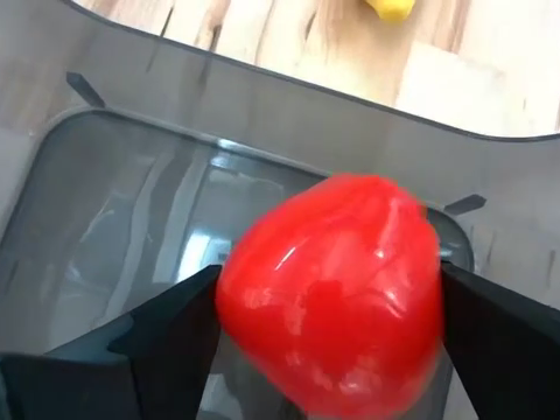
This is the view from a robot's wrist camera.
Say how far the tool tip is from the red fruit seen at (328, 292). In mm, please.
35
